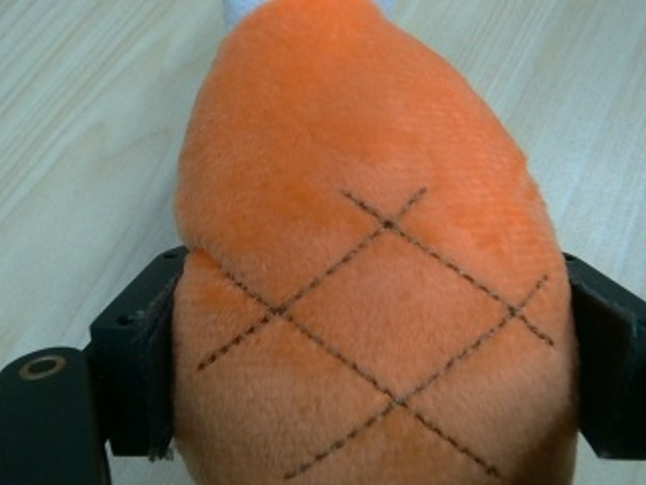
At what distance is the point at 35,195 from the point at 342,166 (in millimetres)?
125

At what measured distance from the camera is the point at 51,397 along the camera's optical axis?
0.058m

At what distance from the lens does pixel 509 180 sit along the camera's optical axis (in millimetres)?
73

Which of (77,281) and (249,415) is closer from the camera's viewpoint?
(249,415)

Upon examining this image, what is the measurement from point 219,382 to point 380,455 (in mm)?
26

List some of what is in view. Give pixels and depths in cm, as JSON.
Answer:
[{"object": "orange plush toy", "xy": [370, 294], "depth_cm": 6.4}]

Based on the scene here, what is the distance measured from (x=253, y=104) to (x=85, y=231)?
3.75 inches

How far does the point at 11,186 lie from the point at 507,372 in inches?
6.28

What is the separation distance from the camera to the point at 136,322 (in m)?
0.068

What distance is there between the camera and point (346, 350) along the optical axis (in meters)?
0.063

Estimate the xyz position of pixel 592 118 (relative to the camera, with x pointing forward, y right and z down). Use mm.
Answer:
(153, 95, -44)

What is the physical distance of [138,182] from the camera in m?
0.146

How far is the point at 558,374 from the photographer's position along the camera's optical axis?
69 millimetres

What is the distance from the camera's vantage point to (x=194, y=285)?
0.071 m

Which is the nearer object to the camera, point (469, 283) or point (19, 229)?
point (469, 283)

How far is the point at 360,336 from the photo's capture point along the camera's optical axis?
2.48 inches

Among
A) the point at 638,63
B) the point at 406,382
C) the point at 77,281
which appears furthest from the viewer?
the point at 638,63

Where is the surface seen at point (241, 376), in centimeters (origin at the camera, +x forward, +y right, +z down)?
(6.5, -1.2, 2.0)
